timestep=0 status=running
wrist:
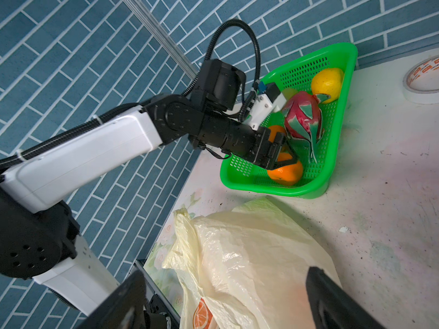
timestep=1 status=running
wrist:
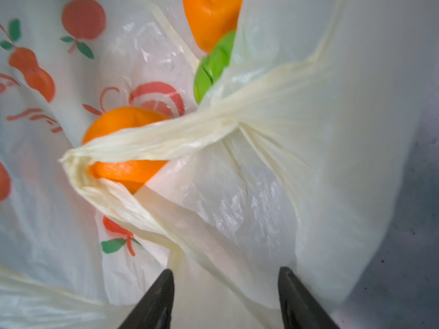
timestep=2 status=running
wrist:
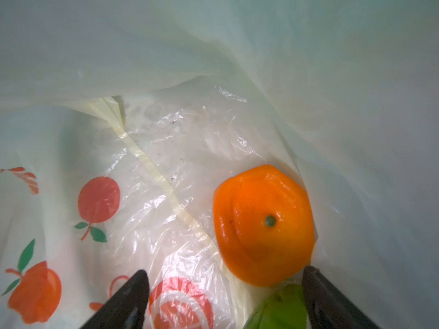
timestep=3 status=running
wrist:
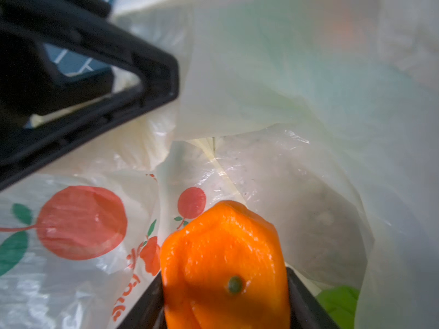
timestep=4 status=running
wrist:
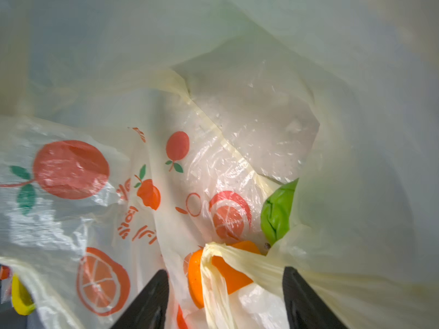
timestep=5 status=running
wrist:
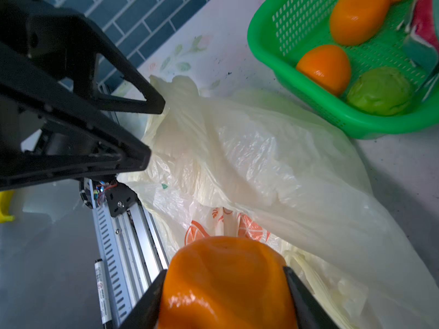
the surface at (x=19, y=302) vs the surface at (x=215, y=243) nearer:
surface at (x=215, y=243)
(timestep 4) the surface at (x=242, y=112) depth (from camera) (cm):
23.0
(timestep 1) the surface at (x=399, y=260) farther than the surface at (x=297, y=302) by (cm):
6.1
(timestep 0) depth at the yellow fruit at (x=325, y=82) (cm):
44.0
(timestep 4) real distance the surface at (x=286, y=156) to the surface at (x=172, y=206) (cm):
15.3
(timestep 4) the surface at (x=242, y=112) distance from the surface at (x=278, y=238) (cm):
14.2
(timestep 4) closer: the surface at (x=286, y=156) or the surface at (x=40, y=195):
surface at (x=40, y=195)
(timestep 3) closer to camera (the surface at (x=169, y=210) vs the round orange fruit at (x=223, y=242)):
round orange fruit at (x=223, y=242)
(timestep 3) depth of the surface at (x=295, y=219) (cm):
20.1
